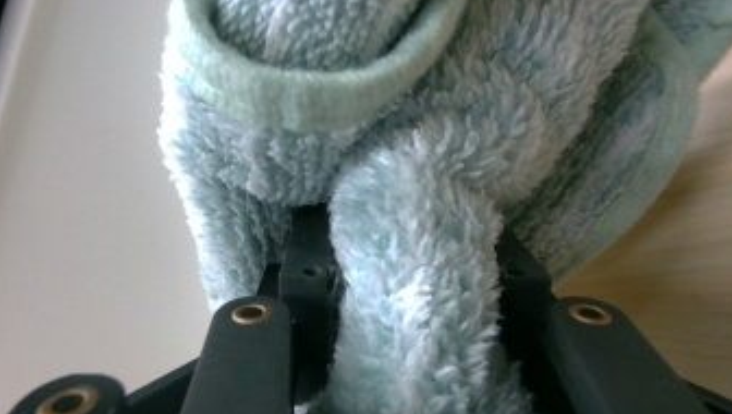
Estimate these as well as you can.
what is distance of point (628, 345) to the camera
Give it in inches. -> Somewhere near 2.6 inches.
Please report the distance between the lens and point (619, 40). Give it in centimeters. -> Looks like 8.1 centimeters.
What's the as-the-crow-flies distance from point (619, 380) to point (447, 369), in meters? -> The distance is about 0.021 meters.
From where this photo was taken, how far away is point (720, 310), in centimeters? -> 10.8 centimeters or so.
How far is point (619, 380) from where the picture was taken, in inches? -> I'd estimate 2.3 inches.
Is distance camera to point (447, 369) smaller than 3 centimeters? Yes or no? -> no
